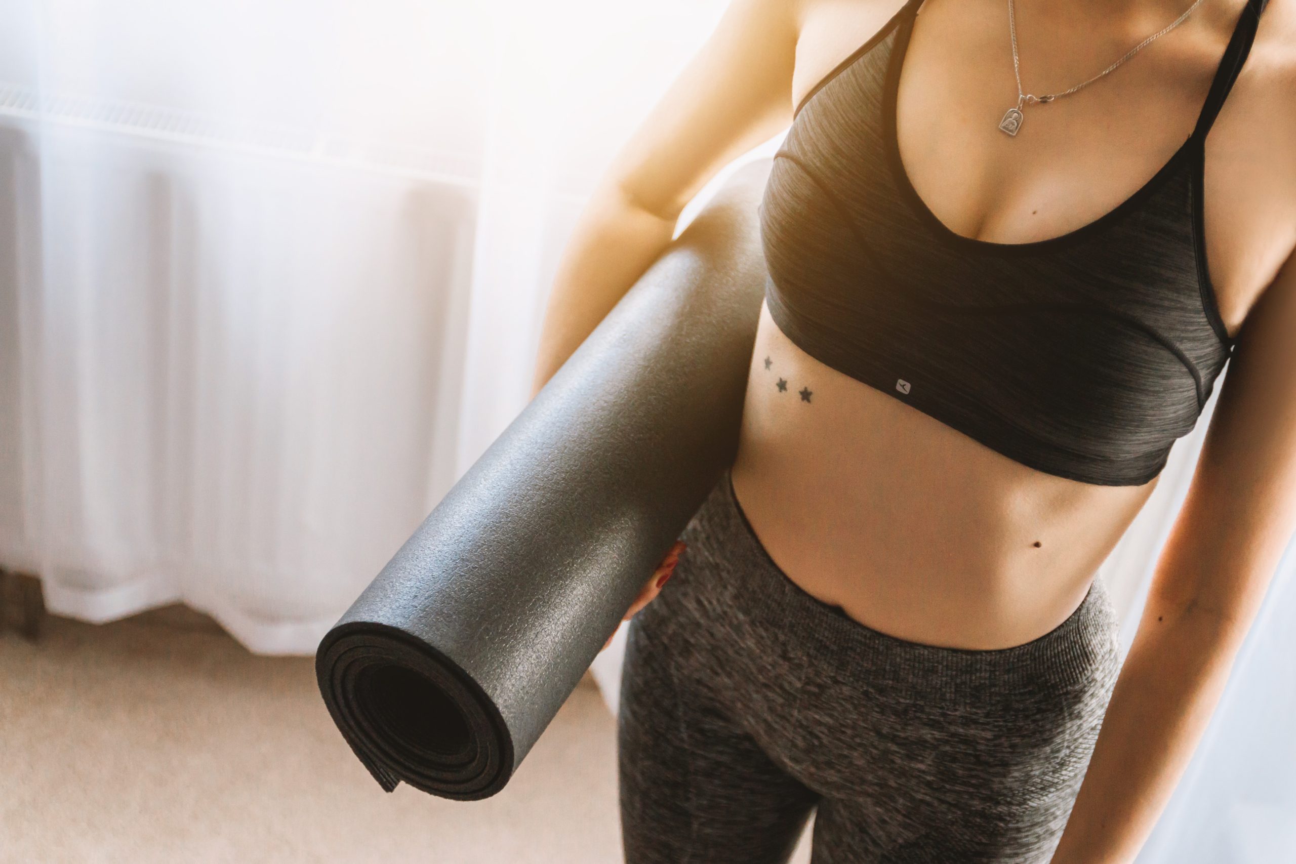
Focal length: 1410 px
The image puts the black yoga mat seen at (554, 524) at a depth of 0.87 m.
From where the picture was taken, the leggings waistband seen at (882, 649) is about 1.01 m away.
The overall length of the leggings waistband seen at (882, 649) works out to 0.32 m.
